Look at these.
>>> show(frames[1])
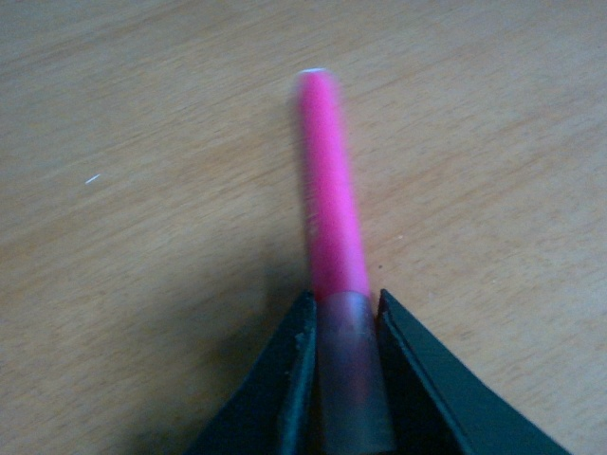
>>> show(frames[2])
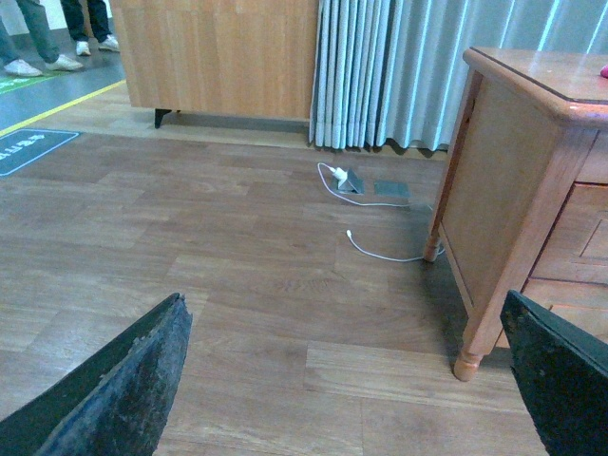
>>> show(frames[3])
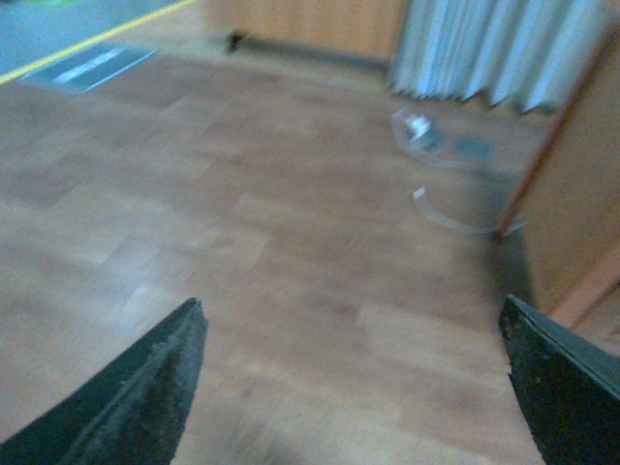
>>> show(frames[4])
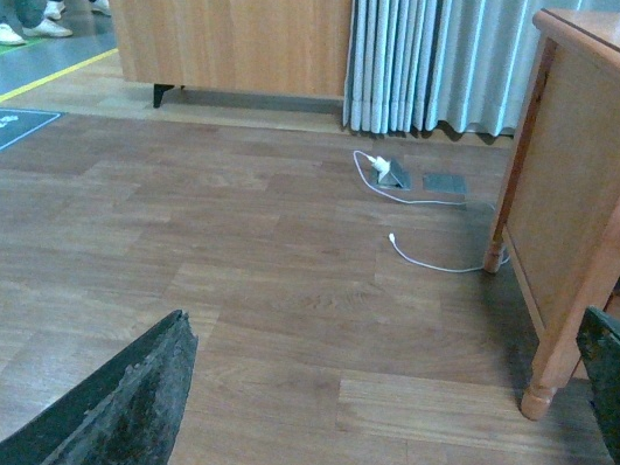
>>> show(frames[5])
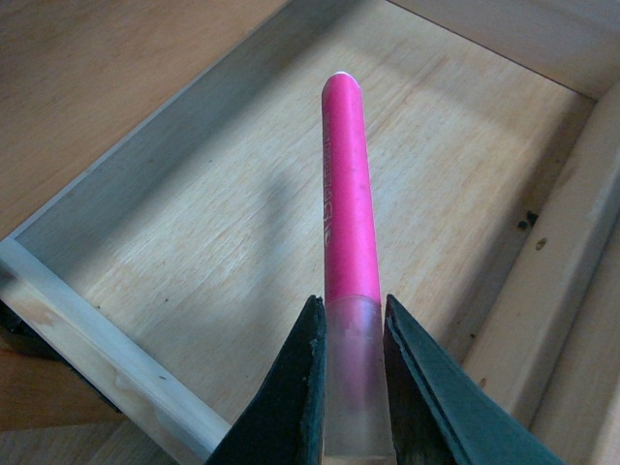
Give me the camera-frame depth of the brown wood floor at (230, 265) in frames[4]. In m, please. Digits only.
1.027

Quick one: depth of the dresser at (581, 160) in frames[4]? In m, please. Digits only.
0.564

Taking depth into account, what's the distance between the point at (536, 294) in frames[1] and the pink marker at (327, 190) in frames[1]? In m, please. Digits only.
0.067

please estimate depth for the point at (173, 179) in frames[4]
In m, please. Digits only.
1.358

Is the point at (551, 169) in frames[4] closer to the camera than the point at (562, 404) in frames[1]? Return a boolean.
false

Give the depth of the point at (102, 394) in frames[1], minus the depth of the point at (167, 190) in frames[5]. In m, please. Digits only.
-0.156

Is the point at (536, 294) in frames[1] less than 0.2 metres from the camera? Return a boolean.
true

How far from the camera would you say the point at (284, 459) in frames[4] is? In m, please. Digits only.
0.648

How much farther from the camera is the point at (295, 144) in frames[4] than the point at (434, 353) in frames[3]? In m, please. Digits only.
0.863

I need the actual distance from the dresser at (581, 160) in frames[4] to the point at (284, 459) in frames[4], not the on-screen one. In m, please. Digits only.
0.561

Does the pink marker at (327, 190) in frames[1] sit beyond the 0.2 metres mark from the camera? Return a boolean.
false

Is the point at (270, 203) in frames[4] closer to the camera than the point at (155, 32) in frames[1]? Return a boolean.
false

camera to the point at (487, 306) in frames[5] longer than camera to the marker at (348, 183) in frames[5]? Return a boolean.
true

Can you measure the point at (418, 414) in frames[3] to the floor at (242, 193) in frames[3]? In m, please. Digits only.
0.678

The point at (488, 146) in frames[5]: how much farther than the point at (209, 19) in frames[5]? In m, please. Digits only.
0.148

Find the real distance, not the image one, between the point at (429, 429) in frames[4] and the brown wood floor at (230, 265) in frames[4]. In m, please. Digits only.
0.538

